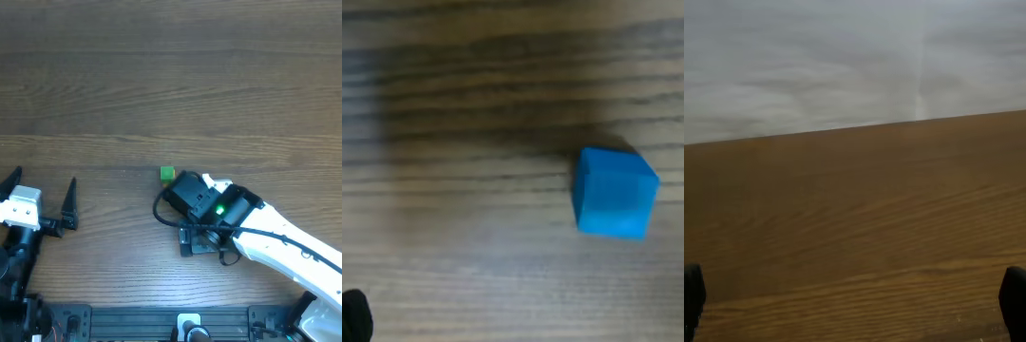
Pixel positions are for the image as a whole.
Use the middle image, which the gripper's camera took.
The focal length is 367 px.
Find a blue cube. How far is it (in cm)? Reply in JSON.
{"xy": [614, 193], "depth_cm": 12.9}
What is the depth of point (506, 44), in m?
0.131
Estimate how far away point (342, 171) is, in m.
0.149
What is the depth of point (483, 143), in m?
0.146
